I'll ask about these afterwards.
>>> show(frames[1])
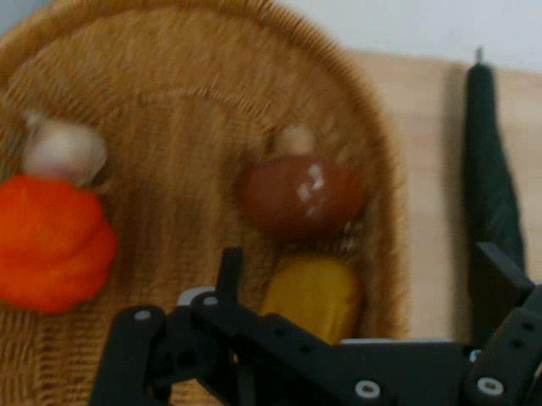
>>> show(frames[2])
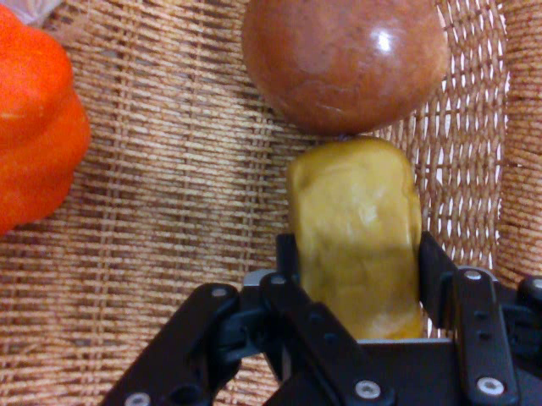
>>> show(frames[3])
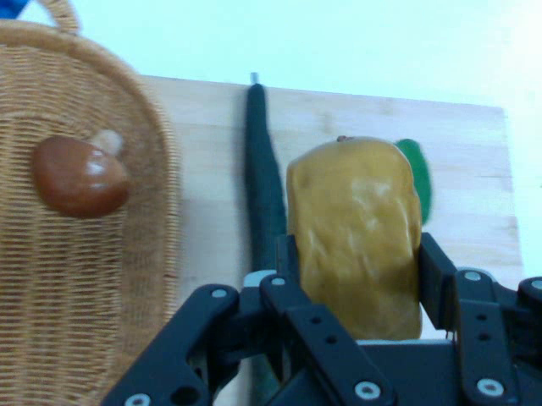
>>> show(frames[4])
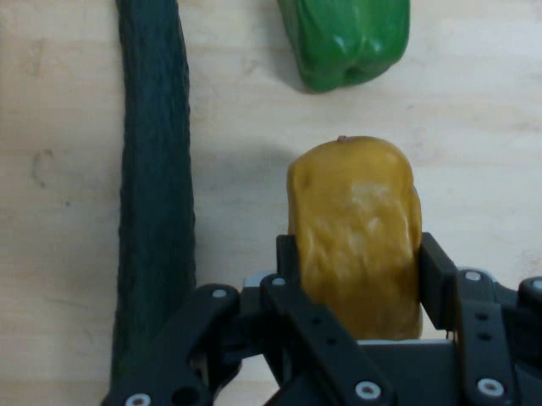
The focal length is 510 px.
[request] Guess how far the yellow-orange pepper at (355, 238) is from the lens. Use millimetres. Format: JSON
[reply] {"result_mm": 178}
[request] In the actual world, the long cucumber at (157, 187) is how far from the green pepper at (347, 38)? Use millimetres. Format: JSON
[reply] {"result_mm": 130}
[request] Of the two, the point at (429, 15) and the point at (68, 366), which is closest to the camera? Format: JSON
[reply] {"result": "point at (68, 366)"}
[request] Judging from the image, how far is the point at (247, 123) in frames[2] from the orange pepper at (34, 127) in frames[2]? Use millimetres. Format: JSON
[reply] {"result_mm": 96}
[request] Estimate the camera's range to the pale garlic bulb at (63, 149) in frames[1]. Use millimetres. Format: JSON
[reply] {"result_mm": 310}
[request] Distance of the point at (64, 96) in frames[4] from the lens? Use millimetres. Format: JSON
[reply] {"result_mm": 309}
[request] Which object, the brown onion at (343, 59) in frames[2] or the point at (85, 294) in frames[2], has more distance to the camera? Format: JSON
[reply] {"result": "point at (85, 294) in frames[2]"}
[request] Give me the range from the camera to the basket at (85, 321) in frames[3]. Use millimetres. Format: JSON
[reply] {"result_mm": 406}
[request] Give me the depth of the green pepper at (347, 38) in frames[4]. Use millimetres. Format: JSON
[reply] {"result_mm": 273}
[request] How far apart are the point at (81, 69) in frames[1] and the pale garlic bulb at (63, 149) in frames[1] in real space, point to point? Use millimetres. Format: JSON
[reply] {"result_mm": 64}
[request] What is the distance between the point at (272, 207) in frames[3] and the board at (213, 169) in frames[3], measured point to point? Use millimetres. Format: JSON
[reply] {"result_mm": 70}
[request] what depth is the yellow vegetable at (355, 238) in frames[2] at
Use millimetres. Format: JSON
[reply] {"result_mm": 180}
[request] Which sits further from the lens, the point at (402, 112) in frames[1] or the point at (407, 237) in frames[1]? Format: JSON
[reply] {"result": "point at (402, 112) in frames[1]"}
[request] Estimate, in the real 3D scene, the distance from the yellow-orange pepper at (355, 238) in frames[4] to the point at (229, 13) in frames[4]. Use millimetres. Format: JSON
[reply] {"result_mm": 206}
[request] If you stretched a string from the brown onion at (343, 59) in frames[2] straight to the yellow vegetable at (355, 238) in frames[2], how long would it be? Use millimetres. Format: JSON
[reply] {"result_mm": 62}
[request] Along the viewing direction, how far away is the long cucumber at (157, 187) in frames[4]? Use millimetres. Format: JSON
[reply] {"result_mm": 283}
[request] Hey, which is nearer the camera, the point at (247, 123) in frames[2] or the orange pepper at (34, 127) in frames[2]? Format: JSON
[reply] {"result": "orange pepper at (34, 127) in frames[2]"}
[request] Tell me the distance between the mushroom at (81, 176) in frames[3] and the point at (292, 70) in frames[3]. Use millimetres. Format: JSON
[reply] {"result_mm": 240}
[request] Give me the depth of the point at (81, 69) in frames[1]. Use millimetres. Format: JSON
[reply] {"result_mm": 341}
